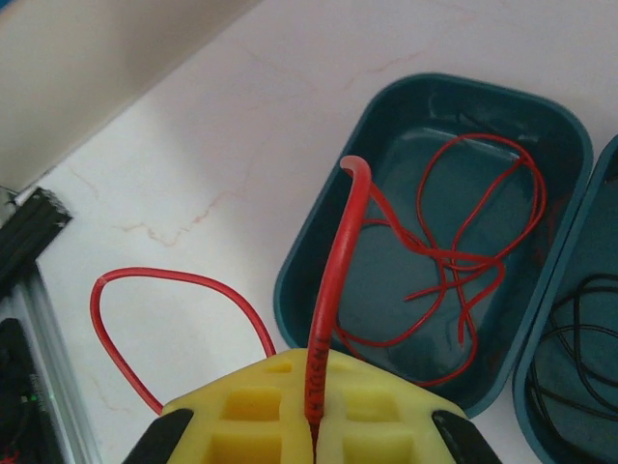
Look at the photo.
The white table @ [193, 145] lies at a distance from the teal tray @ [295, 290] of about 22.6 cm.
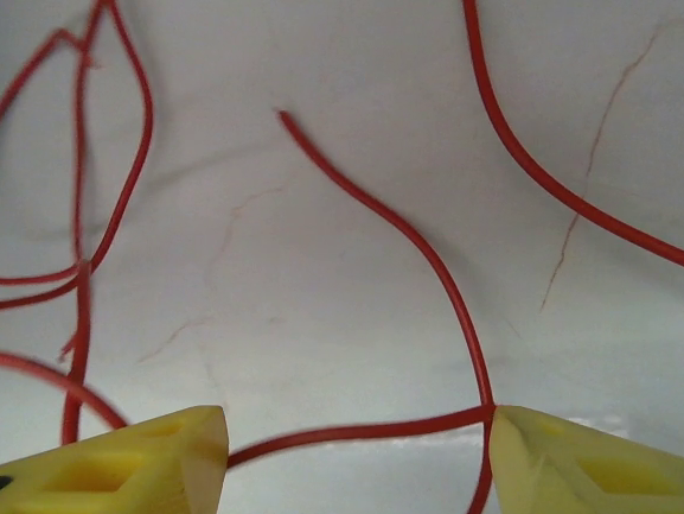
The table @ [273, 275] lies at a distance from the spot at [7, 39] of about 14.8 cm.
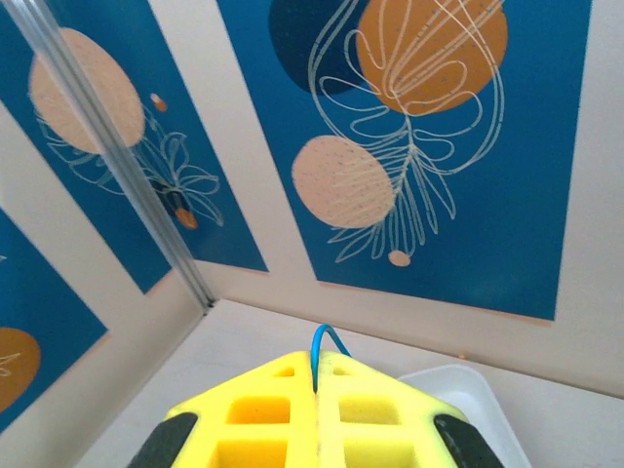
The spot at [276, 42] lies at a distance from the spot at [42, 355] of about 72.1 cm.
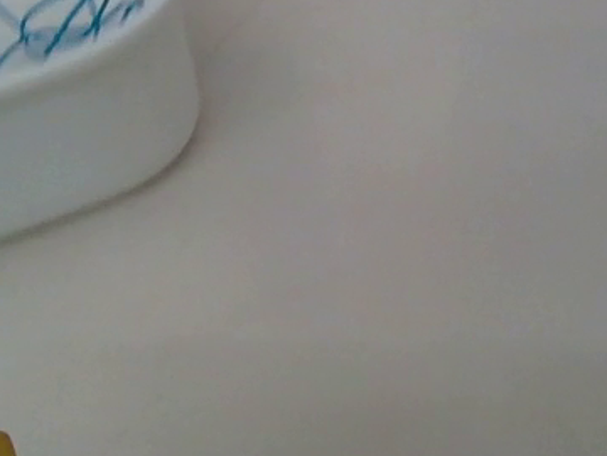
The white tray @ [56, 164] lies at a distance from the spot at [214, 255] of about 5.6 cm.
